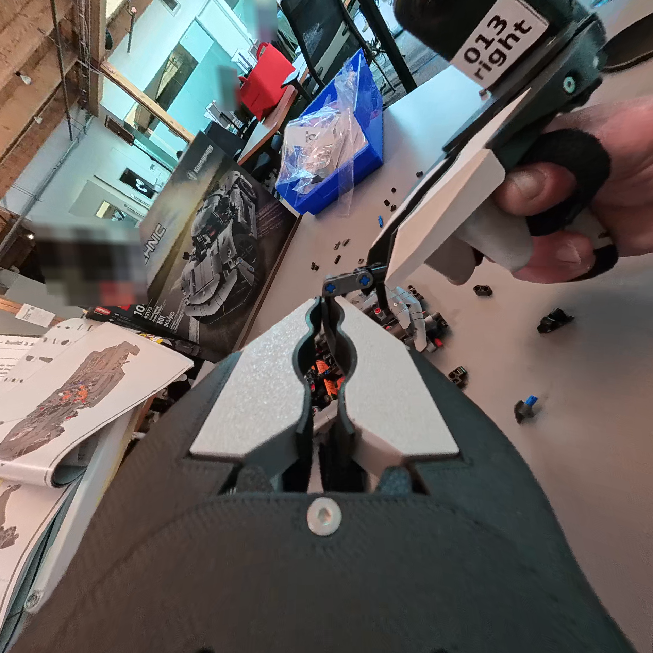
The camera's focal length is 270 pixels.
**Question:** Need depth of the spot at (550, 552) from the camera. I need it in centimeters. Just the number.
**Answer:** 4.8

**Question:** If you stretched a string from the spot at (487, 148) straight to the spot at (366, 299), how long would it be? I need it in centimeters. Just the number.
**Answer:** 22.3

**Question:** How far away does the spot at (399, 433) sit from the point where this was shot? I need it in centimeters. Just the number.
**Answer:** 6.8

